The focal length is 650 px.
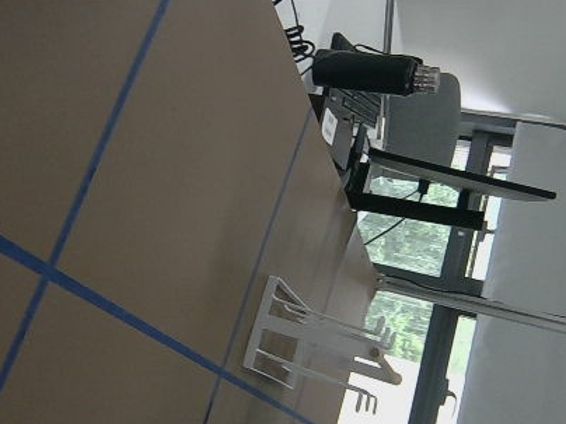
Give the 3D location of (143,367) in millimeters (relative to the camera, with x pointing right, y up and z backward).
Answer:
(-136, -152, -633)

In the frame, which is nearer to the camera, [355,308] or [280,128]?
[280,128]

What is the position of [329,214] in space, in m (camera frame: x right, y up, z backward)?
(0.082, -0.005, -1.149)

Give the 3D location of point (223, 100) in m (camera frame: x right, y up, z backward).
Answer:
(-0.063, 0.118, -0.683)

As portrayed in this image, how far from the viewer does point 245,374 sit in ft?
2.972

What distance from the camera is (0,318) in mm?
434

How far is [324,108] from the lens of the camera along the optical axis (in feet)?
3.728

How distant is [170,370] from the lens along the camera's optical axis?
68.9 cm

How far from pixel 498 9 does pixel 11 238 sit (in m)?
2.390

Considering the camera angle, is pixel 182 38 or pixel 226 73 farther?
pixel 226 73

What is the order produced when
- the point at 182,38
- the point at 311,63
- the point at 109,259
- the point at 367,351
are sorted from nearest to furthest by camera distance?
the point at 109,259, the point at 182,38, the point at 367,351, the point at 311,63

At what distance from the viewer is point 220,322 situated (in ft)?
2.590

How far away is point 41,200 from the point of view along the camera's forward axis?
0.450m

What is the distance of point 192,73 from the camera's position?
612 millimetres

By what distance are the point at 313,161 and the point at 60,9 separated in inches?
24.20

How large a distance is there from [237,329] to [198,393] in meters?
0.109

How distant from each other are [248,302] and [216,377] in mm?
107

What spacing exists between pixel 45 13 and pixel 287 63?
449 mm

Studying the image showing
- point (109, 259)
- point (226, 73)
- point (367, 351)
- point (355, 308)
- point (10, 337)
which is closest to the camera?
point (10, 337)

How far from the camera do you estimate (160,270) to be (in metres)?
0.629

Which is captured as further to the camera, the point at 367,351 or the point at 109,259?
the point at 367,351

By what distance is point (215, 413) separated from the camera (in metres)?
0.829

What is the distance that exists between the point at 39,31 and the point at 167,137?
0.190 meters
